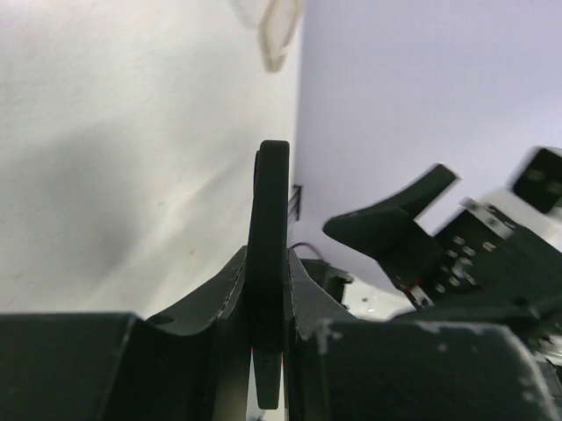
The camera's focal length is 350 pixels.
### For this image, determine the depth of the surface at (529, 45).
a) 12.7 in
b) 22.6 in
b

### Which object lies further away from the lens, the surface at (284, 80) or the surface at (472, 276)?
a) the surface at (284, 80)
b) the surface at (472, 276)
a

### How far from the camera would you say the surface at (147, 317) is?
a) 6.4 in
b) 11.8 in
b

